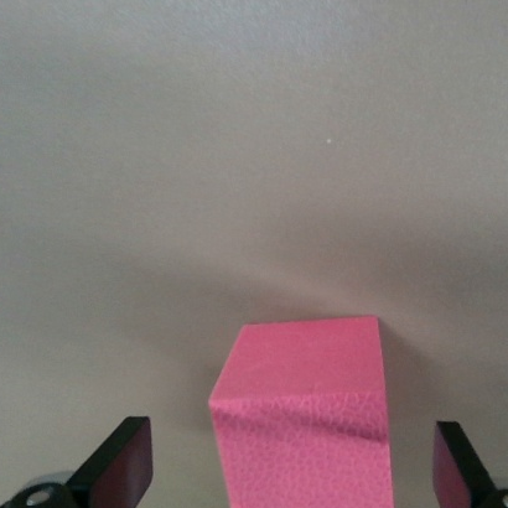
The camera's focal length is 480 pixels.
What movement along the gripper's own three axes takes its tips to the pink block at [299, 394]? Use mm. 2 mm to the right, 18 mm up, 1 mm back
